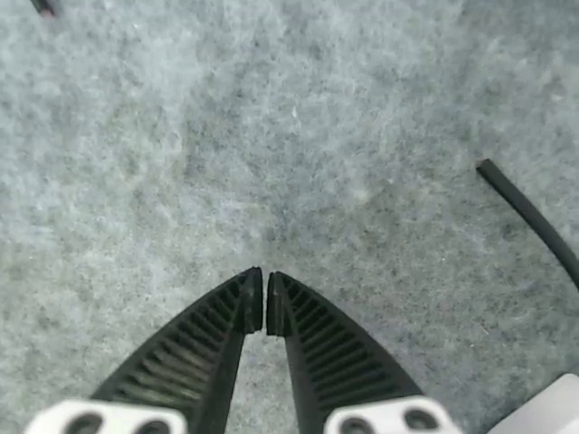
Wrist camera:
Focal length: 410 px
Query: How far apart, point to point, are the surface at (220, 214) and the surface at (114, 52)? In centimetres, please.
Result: 5.5 centimetres
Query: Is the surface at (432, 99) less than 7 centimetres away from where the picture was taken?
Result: No
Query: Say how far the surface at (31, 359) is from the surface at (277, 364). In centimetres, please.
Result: 8.0 centimetres
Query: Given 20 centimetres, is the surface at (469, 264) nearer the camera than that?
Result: Yes
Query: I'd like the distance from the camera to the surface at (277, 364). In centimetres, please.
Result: 13.5 centimetres
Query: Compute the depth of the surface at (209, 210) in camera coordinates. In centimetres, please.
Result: 12.6 centimetres
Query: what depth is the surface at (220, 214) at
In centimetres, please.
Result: 12.6 centimetres
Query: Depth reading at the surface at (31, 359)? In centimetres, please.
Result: 13.2 centimetres
